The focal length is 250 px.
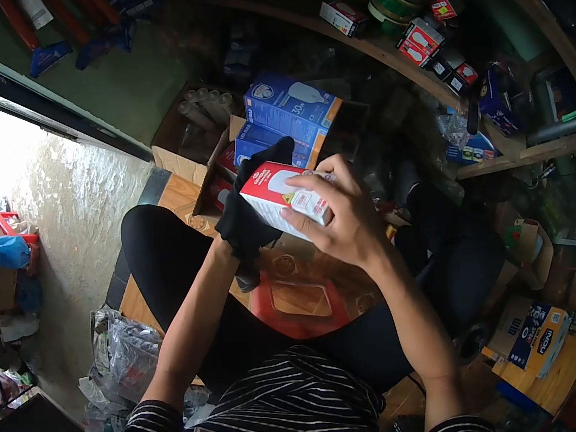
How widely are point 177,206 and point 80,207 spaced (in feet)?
1.994

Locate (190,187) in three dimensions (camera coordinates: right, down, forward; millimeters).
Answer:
(-396, -119, 948)

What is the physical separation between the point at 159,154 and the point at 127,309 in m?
0.724

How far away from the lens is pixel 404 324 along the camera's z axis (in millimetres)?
290

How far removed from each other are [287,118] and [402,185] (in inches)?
17.06

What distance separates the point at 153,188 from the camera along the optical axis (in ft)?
3.092

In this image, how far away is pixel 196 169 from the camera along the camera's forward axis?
2.442 feet

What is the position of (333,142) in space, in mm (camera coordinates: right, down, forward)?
(118, -188, 608)

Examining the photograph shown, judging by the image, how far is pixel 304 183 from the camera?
0.953ft

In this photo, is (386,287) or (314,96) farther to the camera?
(314,96)

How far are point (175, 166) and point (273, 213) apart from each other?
59.9 cm

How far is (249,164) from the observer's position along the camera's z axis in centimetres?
35.4

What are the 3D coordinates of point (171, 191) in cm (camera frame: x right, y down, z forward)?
(-48.0, -10.7, 94.4)

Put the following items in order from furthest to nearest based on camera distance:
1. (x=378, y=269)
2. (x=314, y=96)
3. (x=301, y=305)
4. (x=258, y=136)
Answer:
(x=301, y=305)
(x=258, y=136)
(x=314, y=96)
(x=378, y=269)

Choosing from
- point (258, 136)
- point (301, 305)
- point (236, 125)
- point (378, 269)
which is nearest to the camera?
point (378, 269)

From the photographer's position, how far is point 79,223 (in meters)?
0.933

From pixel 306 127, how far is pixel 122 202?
93.5cm

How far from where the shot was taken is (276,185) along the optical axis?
32.0 cm

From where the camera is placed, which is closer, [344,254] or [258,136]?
[344,254]

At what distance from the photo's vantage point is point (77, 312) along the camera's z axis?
93.7 centimetres

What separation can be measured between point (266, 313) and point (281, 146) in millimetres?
380

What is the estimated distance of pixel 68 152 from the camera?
948 mm

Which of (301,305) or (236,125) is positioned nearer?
(236,125)
